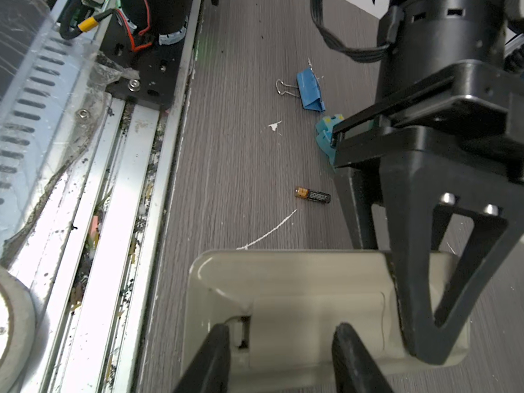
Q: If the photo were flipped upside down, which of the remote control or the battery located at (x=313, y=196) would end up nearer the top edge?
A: the remote control
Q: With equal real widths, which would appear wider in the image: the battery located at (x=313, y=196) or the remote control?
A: the remote control
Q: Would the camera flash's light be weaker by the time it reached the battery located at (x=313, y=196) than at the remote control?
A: yes
